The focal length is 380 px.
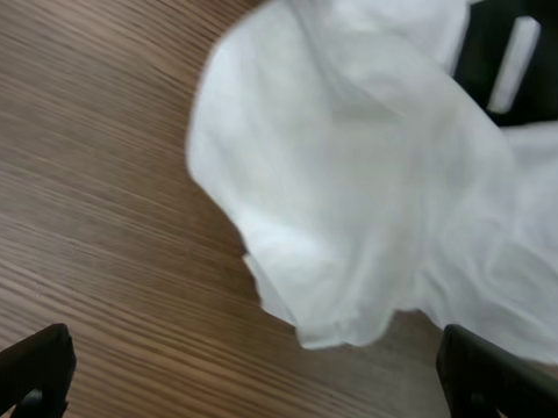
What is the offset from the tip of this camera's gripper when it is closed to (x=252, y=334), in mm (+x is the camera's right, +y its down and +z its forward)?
(-9, 41, 128)

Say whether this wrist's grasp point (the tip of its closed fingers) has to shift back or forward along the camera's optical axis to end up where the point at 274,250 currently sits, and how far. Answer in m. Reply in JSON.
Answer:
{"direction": "forward", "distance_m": 0.107}

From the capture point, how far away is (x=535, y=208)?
215 mm

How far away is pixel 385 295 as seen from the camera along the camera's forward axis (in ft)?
0.709

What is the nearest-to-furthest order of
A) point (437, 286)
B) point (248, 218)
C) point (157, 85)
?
point (157, 85) → point (248, 218) → point (437, 286)

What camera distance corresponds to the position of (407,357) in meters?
0.240

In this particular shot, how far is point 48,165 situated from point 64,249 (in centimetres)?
4.5

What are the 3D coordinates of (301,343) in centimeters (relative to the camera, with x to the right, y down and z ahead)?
(1.3, 8.0, 22.6)

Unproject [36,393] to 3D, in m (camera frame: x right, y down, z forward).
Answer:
(-0.052, 0.040, 0.078)

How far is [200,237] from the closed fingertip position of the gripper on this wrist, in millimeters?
113

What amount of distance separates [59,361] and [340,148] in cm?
15.3

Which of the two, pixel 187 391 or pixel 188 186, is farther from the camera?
pixel 187 391

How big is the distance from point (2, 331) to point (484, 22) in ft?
0.988

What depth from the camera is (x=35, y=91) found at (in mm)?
169

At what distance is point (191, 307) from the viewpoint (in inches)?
8.36

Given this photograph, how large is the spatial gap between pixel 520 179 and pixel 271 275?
0.473 ft

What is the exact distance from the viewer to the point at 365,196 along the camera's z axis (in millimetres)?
203

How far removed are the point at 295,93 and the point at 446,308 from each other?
150 mm

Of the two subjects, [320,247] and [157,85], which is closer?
[157,85]

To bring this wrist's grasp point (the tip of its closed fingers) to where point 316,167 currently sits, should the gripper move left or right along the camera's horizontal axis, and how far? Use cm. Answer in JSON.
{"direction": "right", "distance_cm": 2.5}

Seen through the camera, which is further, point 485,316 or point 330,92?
point 485,316

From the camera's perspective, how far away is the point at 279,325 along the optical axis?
223 millimetres

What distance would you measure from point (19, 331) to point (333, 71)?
221 mm

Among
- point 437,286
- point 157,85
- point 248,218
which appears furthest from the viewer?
point 437,286

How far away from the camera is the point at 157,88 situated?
6.92 inches

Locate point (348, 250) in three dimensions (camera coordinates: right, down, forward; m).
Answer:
(0.037, 0.022, 0.208)

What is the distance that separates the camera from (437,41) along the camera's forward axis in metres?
0.185
